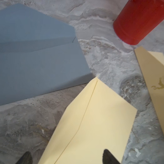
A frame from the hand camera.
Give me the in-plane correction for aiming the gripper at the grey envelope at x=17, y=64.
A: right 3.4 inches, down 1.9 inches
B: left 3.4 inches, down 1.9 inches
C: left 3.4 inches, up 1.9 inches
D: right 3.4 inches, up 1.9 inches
C: left 3.4 inches, up 1.9 inches
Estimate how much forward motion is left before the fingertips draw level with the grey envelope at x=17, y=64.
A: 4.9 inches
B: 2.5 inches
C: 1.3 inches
A: 4.9 inches
